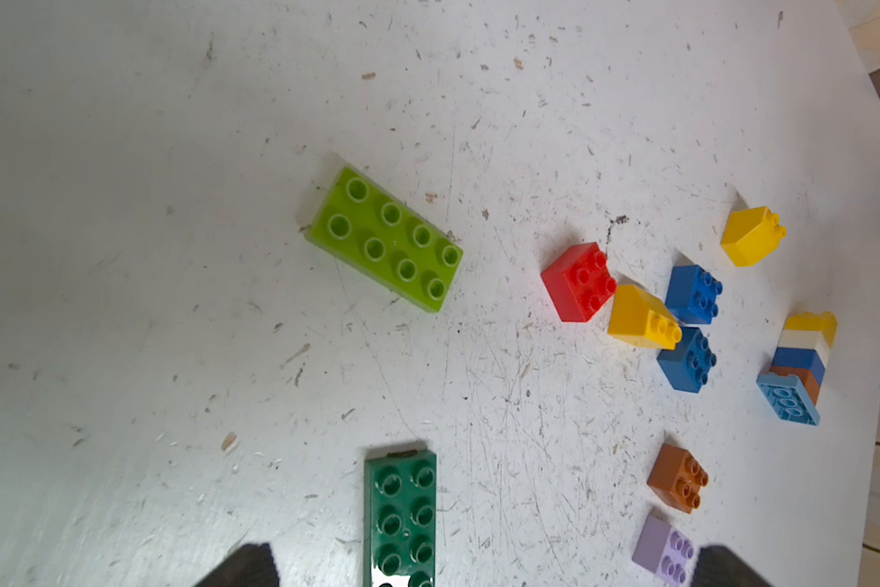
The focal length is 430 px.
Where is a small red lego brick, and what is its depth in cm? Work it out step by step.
Pixel: (579, 283)
Edges: (551, 297), (607, 270)
Size in pixels = √((607 − 551)² + (297 − 270)²) = 62 px
Real size ≈ 3.5 cm
Depth = focal length × real size ÷ size in pixels = 430 × 3.5 ÷ 62 = 24.3 cm
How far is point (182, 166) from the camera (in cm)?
15.2
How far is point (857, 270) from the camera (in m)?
0.540
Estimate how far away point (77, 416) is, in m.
0.138
